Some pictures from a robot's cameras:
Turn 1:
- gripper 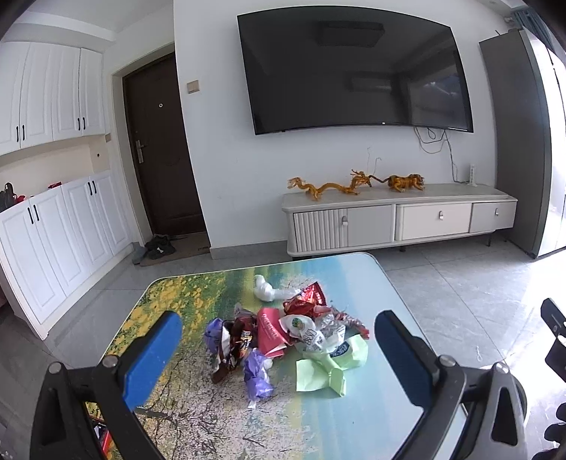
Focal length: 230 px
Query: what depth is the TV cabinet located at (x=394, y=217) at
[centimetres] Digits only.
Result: 119.6
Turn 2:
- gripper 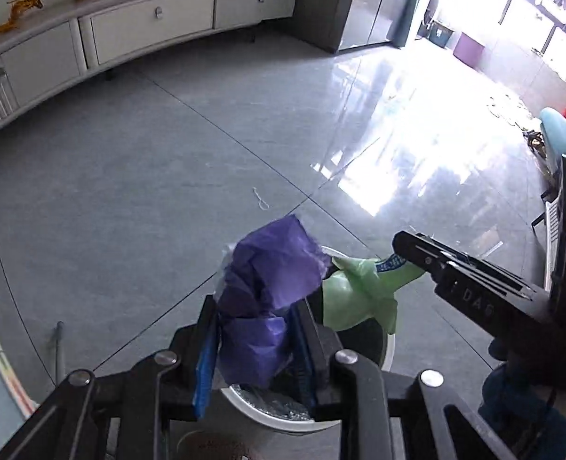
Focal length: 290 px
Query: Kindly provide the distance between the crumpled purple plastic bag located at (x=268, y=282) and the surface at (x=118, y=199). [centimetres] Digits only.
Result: 72.1
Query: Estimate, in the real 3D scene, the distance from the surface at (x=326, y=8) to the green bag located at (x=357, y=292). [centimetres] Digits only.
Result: 162.1
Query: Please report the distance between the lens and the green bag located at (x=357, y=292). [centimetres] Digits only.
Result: 21.0
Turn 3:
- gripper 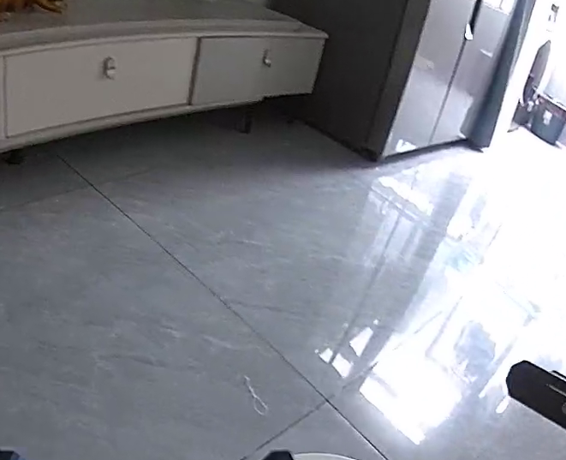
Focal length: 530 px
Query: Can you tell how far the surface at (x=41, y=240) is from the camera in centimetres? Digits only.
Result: 104.7
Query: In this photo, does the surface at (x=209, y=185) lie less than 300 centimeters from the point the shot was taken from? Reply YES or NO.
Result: YES.
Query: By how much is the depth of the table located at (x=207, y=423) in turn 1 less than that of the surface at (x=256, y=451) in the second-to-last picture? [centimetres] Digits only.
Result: 23.1
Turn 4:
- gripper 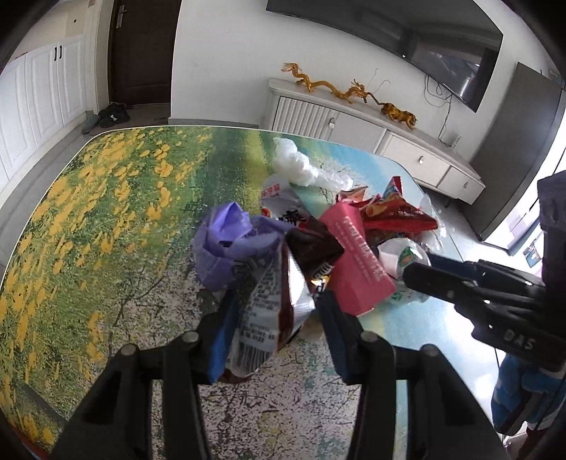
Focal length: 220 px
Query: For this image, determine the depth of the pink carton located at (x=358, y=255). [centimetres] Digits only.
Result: 12.8
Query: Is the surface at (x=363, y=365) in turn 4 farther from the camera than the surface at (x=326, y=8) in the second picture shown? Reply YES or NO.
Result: NO.
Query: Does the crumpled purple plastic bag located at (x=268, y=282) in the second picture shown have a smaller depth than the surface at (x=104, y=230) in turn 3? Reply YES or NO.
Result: YES.
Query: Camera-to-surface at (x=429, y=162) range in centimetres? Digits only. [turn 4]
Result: 108.2
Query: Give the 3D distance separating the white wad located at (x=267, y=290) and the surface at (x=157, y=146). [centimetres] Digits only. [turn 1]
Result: 220.2
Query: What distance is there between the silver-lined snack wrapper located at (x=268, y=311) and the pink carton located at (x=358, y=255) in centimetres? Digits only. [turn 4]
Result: 7.0
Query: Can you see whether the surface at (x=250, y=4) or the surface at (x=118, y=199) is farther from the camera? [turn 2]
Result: surface at (x=250, y=4)
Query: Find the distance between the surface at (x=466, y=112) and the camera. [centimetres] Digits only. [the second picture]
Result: 151.2
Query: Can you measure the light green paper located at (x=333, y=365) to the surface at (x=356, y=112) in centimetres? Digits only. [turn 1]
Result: 135.0
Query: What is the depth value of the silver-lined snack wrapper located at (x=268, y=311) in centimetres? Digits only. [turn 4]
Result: 8.7
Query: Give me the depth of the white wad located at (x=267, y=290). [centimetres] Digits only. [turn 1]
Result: 41.8
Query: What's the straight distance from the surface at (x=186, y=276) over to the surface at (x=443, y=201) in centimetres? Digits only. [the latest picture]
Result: 200.0
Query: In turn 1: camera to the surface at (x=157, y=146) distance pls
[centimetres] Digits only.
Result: 196.4
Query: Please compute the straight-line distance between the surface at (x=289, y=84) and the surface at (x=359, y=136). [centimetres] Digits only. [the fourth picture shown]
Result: 45.2
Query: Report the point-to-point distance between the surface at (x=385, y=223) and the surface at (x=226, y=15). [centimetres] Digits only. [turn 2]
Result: 114.3
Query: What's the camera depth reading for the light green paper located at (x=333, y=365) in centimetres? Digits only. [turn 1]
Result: 23.8
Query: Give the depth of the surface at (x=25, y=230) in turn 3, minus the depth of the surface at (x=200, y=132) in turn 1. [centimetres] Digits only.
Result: -29.4
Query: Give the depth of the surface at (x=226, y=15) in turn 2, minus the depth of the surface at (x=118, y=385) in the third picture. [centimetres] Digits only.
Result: 24.9
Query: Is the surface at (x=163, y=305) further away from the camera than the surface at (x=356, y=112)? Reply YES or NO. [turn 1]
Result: NO.
